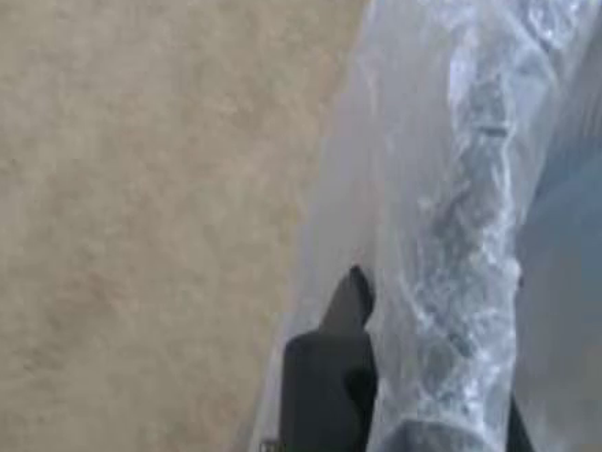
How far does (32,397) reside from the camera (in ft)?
1.417

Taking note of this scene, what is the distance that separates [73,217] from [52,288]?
1.90 inches

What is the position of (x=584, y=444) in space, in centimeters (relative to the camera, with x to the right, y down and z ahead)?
(9.9, 5.7, 21.9)

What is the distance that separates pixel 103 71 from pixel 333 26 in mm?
228

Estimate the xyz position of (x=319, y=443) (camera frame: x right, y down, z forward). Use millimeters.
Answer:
(4, 28, 111)

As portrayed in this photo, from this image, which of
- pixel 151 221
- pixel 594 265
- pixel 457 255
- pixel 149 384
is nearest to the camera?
pixel 457 255

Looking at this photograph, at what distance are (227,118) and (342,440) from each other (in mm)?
485

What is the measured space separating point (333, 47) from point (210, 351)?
28.3 cm

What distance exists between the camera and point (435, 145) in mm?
106

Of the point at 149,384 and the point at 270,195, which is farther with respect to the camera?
the point at 270,195

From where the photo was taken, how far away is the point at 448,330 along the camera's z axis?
9.8 centimetres

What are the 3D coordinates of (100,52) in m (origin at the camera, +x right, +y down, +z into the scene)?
(-0.166, -0.107, 0.574)

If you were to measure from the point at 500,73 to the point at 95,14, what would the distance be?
541mm

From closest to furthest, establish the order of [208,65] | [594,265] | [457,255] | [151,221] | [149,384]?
[457,255], [594,265], [149,384], [151,221], [208,65]

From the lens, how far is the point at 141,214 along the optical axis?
0.517 metres

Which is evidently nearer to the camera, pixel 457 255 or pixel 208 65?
pixel 457 255

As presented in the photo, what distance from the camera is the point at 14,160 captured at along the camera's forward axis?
0.507m

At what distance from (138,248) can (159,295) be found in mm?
33

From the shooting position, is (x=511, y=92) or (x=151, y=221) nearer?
(x=511, y=92)

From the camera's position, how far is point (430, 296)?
0.329ft

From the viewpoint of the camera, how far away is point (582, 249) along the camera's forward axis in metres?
0.190

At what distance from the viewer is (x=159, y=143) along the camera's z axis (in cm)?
55.1

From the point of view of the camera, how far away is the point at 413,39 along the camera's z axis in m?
0.119
